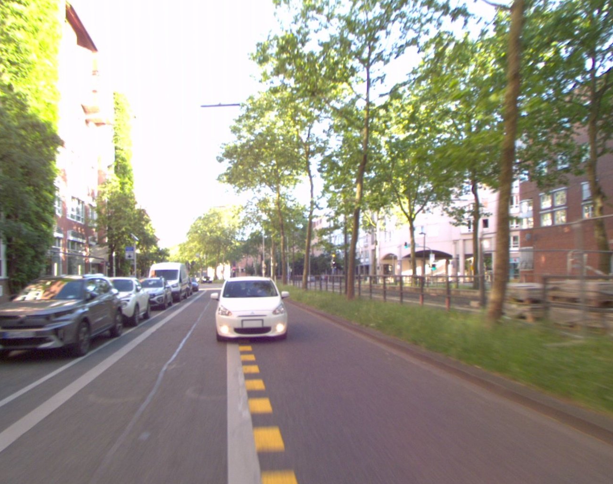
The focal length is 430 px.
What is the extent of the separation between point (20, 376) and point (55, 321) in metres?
1.09

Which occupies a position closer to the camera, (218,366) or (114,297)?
(218,366)

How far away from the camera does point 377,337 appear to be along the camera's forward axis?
388 inches

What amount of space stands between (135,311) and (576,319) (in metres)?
11.1

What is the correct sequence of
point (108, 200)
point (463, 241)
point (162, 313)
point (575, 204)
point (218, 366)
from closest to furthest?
point (218, 366) → point (162, 313) → point (108, 200) → point (575, 204) → point (463, 241)

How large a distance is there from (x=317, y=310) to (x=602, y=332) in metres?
10.1

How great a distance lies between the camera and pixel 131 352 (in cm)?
903

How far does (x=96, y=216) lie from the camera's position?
37427 millimetres

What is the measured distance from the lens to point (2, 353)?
692 centimetres

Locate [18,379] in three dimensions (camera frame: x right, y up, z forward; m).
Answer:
(-4.89, -2.32, 6.61)

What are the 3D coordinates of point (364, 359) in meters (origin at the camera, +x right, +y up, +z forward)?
(1.01, -2.19, 8.02)

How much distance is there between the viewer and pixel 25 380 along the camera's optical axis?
6538 mm

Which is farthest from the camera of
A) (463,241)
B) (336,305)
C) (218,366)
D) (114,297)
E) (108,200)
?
(463,241)

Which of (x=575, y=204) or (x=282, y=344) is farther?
(x=575, y=204)

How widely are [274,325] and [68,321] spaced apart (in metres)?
4.14

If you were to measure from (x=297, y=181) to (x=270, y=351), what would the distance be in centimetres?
3309

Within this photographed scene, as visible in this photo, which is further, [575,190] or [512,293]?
[575,190]

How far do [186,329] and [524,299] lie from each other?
29.1ft

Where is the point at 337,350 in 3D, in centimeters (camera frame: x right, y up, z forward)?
(58, -226, 890)

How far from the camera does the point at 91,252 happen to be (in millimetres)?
34850

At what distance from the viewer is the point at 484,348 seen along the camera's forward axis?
7.21 metres

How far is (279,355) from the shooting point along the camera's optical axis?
8.52 meters

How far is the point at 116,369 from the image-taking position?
735 centimetres
